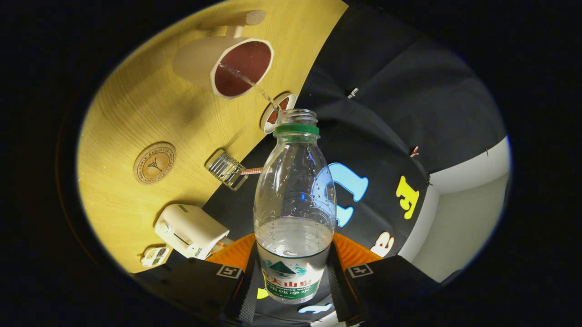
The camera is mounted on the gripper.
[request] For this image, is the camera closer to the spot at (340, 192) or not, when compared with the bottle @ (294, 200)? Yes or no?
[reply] No
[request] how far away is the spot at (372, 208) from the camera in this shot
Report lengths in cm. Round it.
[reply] Depth: 80cm.
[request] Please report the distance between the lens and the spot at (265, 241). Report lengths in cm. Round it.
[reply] Depth: 9cm.
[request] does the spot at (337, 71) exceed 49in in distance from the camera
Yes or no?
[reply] No
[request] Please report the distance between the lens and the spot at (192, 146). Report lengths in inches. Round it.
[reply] Approximately 10in.
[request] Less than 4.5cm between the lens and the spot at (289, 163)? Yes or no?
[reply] No
